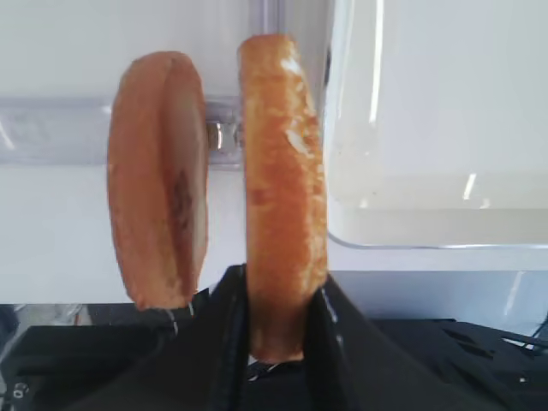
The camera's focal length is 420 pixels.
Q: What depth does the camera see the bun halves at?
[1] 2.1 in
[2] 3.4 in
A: [2] 3.4 in
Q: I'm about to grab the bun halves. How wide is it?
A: 0.7 in
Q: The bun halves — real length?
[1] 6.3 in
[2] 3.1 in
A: [2] 3.1 in
